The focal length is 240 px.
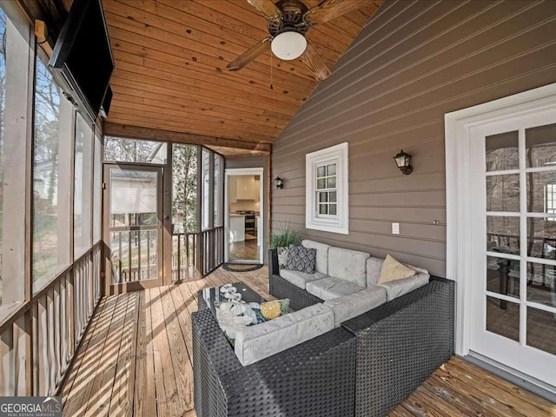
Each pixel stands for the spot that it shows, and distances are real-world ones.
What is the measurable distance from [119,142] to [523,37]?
496 centimetres

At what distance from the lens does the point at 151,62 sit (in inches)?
119

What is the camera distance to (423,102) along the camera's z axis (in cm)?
256

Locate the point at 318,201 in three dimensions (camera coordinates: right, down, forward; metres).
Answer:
(0.71, -0.13, 4.25)

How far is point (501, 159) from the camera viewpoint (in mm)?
2111

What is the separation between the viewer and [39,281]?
1.73 meters

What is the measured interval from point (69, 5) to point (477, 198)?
3774 mm

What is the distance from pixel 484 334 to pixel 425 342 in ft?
2.46

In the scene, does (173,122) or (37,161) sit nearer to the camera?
(37,161)

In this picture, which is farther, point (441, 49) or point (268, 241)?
point (268, 241)

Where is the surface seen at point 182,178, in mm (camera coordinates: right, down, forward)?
(-1743, -544, 4383)

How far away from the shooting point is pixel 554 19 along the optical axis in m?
1.73

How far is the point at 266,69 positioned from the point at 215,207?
3.10 m

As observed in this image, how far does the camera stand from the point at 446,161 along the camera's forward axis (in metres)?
2.37

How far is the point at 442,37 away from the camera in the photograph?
7.80ft

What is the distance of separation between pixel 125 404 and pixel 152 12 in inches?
142

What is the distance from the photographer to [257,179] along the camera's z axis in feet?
26.9

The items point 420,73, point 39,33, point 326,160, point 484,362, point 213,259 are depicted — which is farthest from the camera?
point 213,259

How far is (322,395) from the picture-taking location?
4.12 ft

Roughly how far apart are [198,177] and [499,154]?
13.8 ft

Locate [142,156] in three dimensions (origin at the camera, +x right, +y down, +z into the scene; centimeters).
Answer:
(-229, -87, 407)

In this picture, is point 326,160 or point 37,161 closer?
point 37,161

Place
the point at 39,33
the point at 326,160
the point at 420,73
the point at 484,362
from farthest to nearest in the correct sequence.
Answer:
1. the point at 326,160
2. the point at 420,73
3. the point at 484,362
4. the point at 39,33
